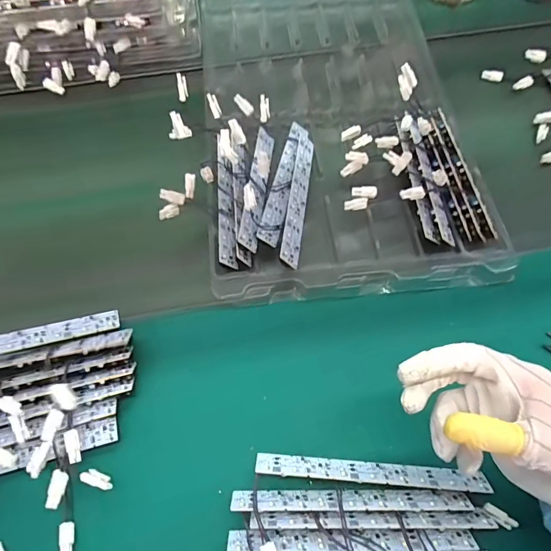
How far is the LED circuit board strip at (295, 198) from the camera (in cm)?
44.4
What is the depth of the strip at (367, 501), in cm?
32.6
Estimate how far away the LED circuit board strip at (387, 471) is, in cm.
33.5
